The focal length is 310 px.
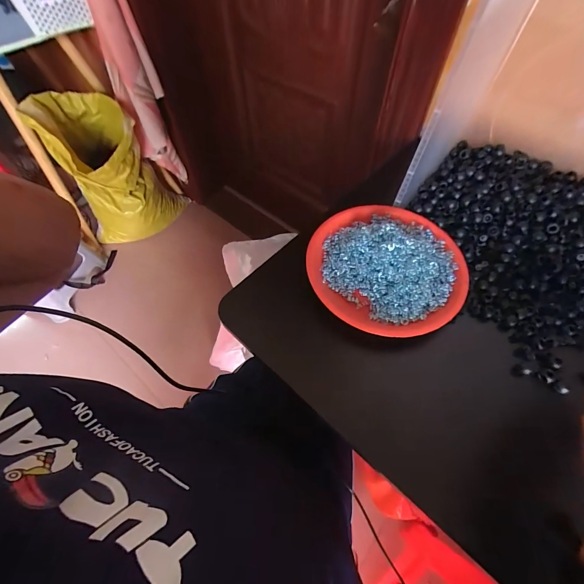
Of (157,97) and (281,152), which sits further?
(281,152)

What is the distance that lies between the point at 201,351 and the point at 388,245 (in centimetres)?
118.2

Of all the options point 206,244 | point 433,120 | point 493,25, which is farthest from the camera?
point 206,244

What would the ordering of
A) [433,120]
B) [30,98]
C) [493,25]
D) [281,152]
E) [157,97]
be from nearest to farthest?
[433,120]
[493,25]
[30,98]
[157,97]
[281,152]

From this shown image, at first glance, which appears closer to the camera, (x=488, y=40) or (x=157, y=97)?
(x=488, y=40)

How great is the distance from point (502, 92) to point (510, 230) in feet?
0.640

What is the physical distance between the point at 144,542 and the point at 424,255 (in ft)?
1.221

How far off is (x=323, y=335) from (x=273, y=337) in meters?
0.059

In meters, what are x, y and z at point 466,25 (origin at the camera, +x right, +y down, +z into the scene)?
(0.244, -0.374, 0.428)

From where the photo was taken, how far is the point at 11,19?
976 mm

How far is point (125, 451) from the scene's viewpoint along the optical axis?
0.197m

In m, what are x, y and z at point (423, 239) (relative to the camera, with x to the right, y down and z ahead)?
(0.171, -0.069, 0.404)

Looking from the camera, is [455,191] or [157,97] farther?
[157,97]

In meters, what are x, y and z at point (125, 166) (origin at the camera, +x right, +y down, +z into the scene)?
(-0.571, -0.429, 1.060)

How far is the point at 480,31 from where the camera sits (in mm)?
433

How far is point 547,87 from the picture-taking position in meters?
0.401

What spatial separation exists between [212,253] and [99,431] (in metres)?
1.337

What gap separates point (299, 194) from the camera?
1459mm

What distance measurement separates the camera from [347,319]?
354mm

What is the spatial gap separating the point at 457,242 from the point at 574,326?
162 millimetres

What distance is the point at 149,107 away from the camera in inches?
39.88

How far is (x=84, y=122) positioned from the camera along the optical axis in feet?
3.570

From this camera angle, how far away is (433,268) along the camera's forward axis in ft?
1.255
